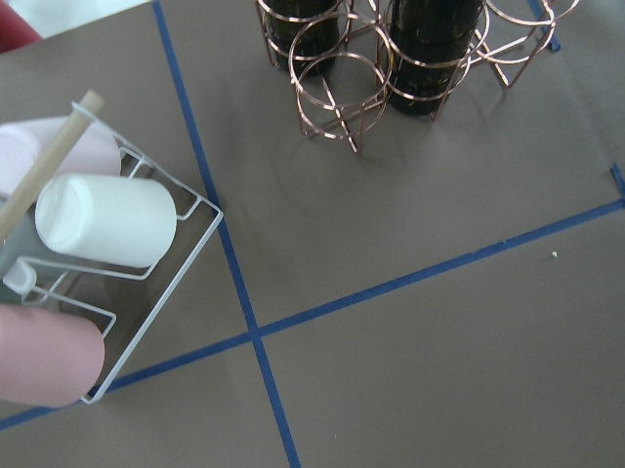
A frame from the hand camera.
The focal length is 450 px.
Check whether the distance from the camera to the point at (195, 94) is below 100 centimeters. Reply YES or NO.
YES
Check whether the distance from the camera to the point at (208, 453) is below 100 centimeters. Reply YES or NO.
YES
Check whether the distance from the camera to the point at (418, 286) is below 100 centimeters. Reply YES or NO.
YES
Check whether the distance from the camera to the point at (557, 230) is below 100 centimeters. Reply YES or NO.
YES
Check whether the distance from the camera to the point at (223, 42) is below 37 centimeters. Reply YES or NO.
NO
Check whether the distance from the camera to the point at (43, 83) is below 67 centimeters. Reply YES or NO.
YES
how far away is the point at (43, 83) from the point at (557, 230)
Give it in centimetres.
58.4
How far away does the point at (554, 258) sit from the point where this was shot (centimetres)?
45.2
